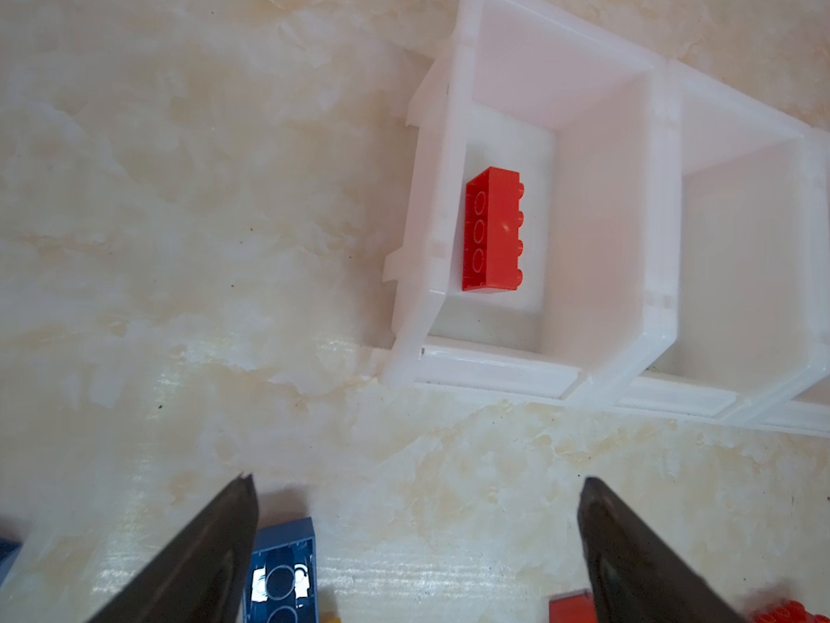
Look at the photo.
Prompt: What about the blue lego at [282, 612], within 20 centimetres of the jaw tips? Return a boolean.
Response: True

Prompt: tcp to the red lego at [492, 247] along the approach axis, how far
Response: 14.2 centimetres

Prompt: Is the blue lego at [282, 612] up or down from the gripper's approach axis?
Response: Down

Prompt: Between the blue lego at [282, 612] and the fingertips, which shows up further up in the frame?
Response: The fingertips

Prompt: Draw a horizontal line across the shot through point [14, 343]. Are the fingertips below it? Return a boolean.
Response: True

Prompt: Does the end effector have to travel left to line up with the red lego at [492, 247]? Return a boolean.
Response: False

